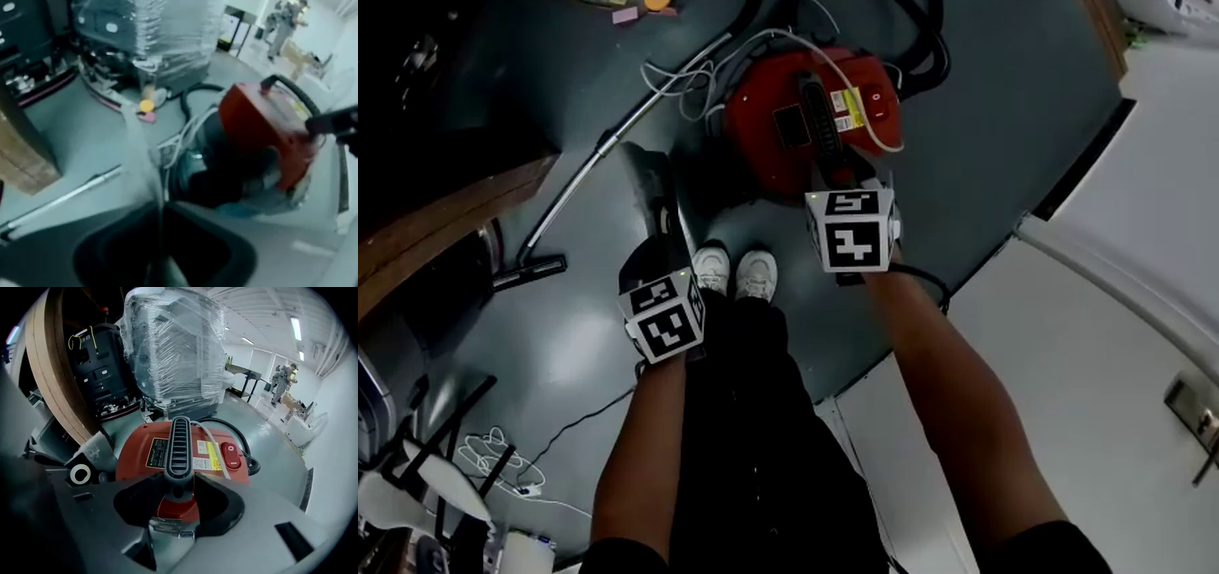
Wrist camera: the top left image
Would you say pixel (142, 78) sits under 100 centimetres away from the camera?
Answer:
yes
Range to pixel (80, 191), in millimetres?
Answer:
around 432 millimetres
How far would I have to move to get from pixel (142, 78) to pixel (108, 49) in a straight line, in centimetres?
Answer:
around 19.4 centimetres
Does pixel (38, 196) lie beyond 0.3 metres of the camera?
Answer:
yes
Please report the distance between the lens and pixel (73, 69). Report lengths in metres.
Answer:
around 0.676 metres
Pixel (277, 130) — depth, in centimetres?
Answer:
around 17.1 centimetres
